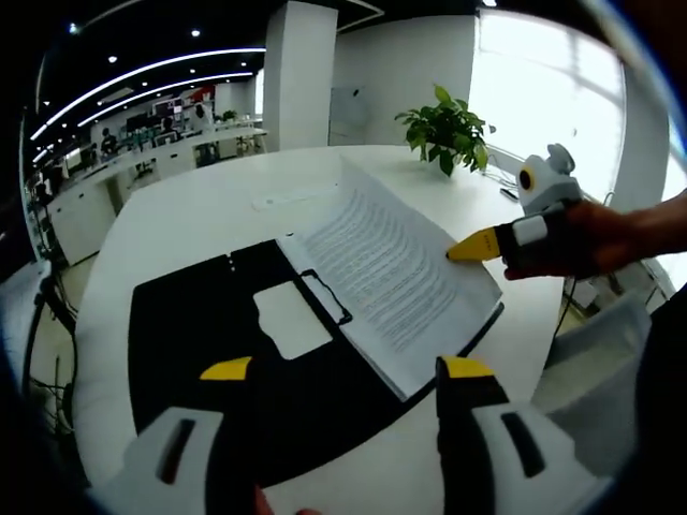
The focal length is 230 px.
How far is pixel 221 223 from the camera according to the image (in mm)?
408

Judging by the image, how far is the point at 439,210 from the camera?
52.8 centimetres

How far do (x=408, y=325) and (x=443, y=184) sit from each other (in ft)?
2.229

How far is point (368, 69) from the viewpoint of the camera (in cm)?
238.2

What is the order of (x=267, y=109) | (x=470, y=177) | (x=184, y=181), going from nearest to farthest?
1. (x=184, y=181)
2. (x=470, y=177)
3. (x=267, y=109)

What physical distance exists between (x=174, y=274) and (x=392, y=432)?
362 millimetres

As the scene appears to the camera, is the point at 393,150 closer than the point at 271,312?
No

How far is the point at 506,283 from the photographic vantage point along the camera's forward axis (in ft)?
1.046

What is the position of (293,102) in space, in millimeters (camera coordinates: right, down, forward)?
(-635, -1882, 2225)

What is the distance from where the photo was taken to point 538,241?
142mm

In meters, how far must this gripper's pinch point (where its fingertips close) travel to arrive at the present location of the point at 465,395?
0.066

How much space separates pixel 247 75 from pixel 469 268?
7695 millimetres

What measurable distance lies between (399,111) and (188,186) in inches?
106.34

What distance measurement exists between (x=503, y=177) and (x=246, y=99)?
704.8 centimetres

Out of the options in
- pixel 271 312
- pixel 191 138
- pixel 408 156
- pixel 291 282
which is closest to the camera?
pixel 271 312

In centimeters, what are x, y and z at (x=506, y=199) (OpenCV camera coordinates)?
(65.9, -24.1, 73.9)

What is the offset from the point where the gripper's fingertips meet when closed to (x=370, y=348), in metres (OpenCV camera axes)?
(0.022, 0.034, 0.101)

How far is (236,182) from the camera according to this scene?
609 millimetres

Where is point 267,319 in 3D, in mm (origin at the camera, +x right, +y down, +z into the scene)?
(-89, 70, 240)

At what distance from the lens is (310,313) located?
25.2cm

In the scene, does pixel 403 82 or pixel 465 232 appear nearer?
pixel 465 232

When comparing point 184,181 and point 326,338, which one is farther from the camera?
point 184,181

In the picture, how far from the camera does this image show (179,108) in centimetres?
285.0

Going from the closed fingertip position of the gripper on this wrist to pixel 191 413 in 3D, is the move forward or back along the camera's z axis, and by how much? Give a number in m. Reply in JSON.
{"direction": "back", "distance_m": 0.068}

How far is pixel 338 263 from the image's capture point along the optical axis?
308mm

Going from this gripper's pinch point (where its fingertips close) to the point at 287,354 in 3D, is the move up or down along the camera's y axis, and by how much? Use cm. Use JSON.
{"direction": "down", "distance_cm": 3.9}

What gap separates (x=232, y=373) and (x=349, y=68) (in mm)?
3891
